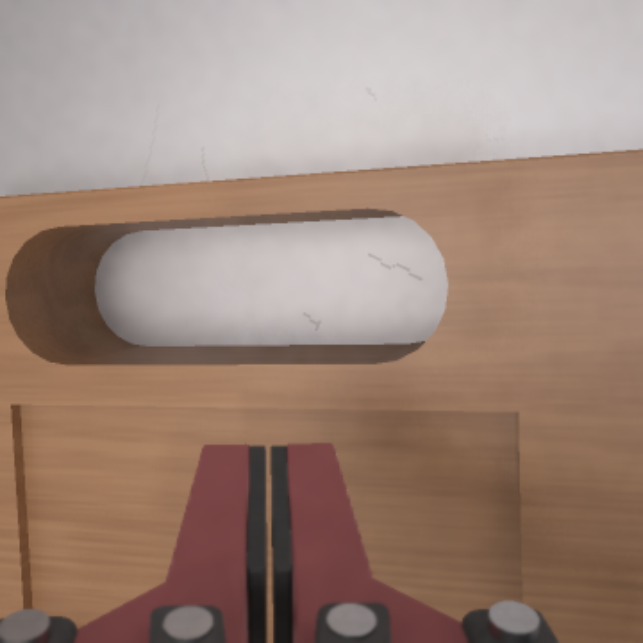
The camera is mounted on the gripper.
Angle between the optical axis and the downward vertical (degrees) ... 16°
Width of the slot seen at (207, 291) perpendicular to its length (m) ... 0.029 m
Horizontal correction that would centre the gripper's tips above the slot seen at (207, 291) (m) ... 0.037 m
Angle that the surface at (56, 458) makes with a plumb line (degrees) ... 90°
